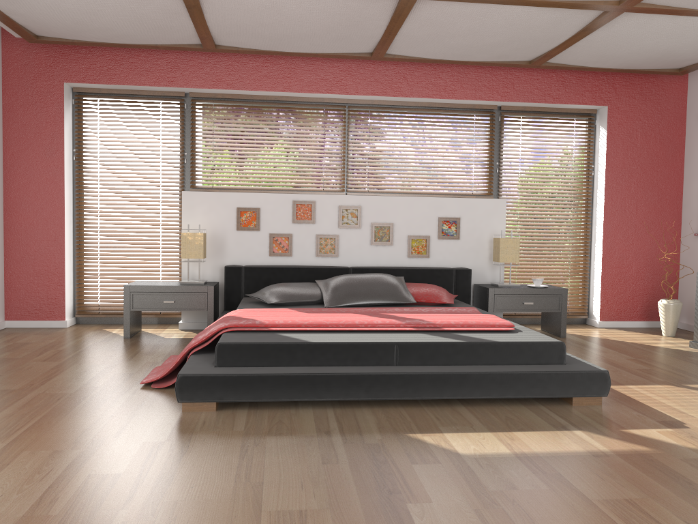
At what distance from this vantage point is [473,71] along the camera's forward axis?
554cm

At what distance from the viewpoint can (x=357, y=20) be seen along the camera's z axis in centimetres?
421

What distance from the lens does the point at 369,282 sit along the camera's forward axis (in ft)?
15.4

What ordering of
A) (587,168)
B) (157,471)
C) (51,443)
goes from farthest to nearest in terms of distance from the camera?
1. (587,168)
2. (51,443)
3. (157,471)

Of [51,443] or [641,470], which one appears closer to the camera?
[641,470]

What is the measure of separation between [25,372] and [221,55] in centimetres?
309

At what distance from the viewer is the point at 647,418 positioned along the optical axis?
293 centimetres

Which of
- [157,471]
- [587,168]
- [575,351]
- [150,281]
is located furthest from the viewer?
[587,168]

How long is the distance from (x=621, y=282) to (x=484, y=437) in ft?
12.6

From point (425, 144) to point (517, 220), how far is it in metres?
1.16

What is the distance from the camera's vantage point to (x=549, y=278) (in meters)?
5.91

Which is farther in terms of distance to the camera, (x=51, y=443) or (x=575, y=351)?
(x=575, y=351)

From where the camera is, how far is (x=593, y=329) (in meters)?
5.66

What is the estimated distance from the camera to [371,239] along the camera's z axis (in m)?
5.40

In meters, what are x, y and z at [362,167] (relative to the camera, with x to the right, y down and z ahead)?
(0.13, -0.88, 5.66)

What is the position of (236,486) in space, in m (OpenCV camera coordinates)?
(-0.39, 0.77, 2.07)

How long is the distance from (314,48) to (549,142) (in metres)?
2.53

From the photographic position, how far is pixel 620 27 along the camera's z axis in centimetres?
431

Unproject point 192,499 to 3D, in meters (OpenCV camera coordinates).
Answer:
(-0.51, 0.77, 1.97)

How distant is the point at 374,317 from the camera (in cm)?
367

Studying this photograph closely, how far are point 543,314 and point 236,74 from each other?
3492mm

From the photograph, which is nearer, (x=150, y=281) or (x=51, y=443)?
(x=51, y=443)

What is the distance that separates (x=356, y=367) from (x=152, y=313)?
3031 mm
